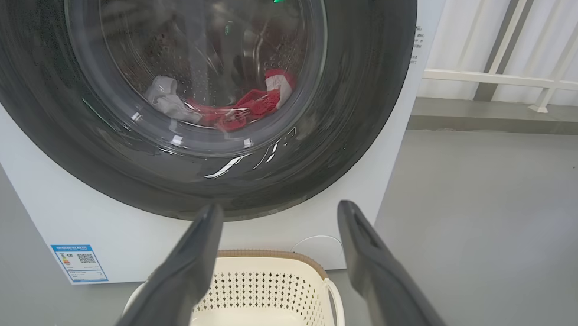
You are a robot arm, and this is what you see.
Q1. Can you tell how far the spot at <548, 252> is from the camera in centimeters? Just the number.
A1. 75.2

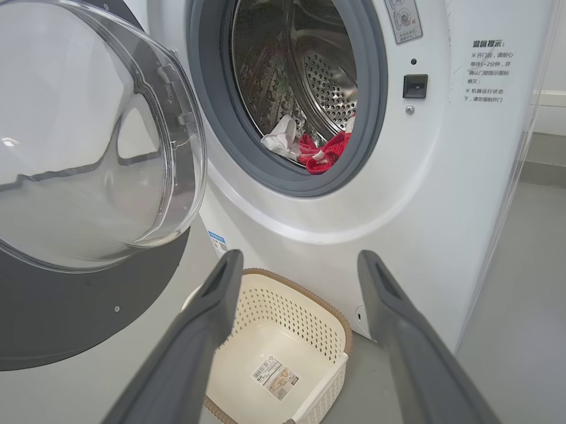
Q2. Can you tell how far the spot at <524, 68> is from the camera in centimeters? Just the number.
A2. 21.8

